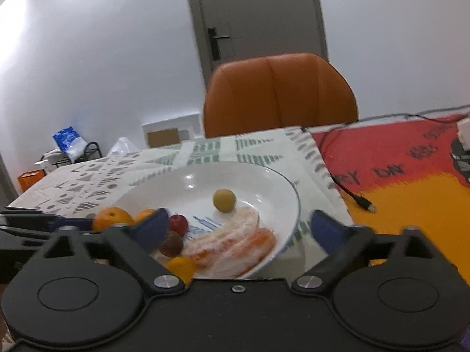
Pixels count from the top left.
nearer item, the green fruit located at 225,199 vs the small orange fruit located at 109,216 ... the small orange fruit
the green fruit located at 225,199 to the small orange fruit located at 109,216 dist ... 13 cm
